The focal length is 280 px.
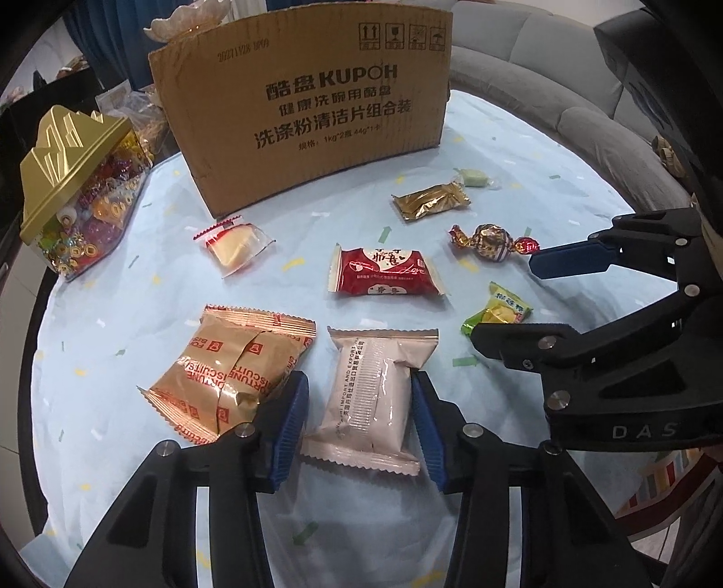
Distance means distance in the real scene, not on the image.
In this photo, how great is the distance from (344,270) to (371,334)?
0.049m

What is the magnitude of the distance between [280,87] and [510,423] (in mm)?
242

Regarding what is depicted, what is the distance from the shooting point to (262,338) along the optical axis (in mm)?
122

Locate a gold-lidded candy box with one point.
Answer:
[76,190]

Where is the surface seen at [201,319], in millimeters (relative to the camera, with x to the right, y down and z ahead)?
(-89, 7, 140)

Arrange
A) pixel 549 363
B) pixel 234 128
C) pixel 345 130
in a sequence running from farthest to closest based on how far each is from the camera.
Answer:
1. pixel 345 130
2. pixel 234 128
3. pixel 549 363

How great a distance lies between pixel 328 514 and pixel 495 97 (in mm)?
1203

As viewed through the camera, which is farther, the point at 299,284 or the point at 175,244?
the point at 175,244

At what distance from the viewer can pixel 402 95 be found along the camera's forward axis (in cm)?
18.0

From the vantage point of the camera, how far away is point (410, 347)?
0.109m

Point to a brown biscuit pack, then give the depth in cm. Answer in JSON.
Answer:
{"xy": [225, 367], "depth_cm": 10.0}

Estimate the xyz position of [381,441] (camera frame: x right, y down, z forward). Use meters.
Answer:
(0.008, 0.048, 0.092)

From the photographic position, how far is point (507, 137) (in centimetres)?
26.9

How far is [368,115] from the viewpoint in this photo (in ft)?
0.612

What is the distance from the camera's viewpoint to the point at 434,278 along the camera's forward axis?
0.498 ft

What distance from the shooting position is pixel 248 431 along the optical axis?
0.239 ft

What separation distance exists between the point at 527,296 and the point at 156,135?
25.47 inches

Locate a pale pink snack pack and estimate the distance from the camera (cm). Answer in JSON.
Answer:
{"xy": [366, 398], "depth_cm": 9.7}

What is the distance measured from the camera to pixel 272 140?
0.170 meters

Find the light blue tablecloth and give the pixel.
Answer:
(135,452)

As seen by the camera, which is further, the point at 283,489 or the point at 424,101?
the point at 424,101
